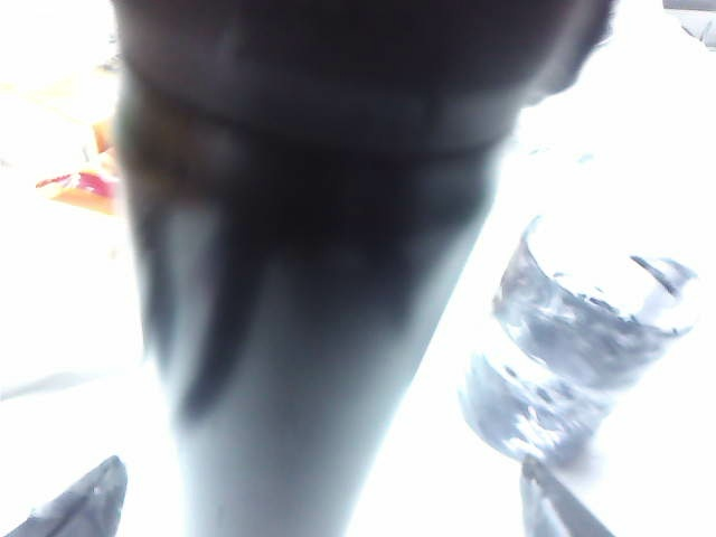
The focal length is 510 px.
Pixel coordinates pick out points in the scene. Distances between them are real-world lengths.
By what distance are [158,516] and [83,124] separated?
20.0 cm

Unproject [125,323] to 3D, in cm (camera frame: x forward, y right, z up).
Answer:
(23.9, -11.3, -2.5)

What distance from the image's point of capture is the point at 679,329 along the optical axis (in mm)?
193

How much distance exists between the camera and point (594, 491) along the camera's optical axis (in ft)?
0.785

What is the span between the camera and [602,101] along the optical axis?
1.508ft

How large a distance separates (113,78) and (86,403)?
198mm

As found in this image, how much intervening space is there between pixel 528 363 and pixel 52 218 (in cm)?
26.6

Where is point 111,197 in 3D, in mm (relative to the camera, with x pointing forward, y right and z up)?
(257, -129, 36)

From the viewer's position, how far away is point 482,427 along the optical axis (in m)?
0.237

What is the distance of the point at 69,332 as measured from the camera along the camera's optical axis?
0.720 ft

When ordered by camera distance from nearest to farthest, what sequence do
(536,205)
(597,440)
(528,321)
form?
(528,321) → (597,440) → (536,205)

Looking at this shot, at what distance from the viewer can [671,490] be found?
0.248 m

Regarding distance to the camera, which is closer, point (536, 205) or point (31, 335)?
point (31, 335)

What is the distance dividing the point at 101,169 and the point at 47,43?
13.4cm

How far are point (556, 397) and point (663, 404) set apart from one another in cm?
12.6

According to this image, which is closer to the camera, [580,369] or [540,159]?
[580,369]

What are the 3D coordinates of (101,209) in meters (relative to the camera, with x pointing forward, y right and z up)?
(0.261, -0.136, 0.031)

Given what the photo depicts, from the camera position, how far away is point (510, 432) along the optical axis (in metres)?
0.231

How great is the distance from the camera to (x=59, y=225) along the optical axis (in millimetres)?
284

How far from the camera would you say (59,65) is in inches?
12.34

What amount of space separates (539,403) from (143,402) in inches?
6.73

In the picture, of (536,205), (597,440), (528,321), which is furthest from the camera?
(536,205)

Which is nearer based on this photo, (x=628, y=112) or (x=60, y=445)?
(x=60, y=445)
